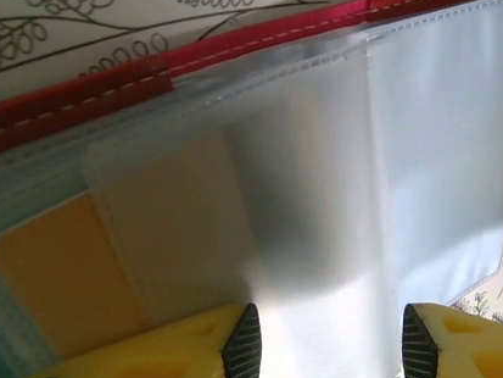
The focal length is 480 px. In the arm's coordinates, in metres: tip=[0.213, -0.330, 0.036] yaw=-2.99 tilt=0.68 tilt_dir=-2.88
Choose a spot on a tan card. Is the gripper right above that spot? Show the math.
Tan card: pixel (56, 272)
Spot straight below the gripper: (299, 297)
Error right in the picture ≈ -0.042 m
Error up in the picture ≈ 0.025 m
Picture right, in the arm's axes = (cos(yaw), sin(yaw)) = (cos(-2.99), sin(-2.99)) = (-0.989, -0.151)
Picture up, in the arm's axes = (-sin(yaw), cos(yaw)) = (0.151, -0.989)
Move = error right × picture right + error up × picture up = -0.042 × (-0.989, -0.151) + 0.025 × (0.151, -0.989) = (0.045, -0.018) m
New position = tip + move = (0.213, -0.330) + (0.045, -0.018) = (0.258, -0.348) m
Distance to move = √(0.045² + (-0.018)²) = 0.048 m
Lined up (within 0.02 m)? 0.048 ≥ 0.02, so no
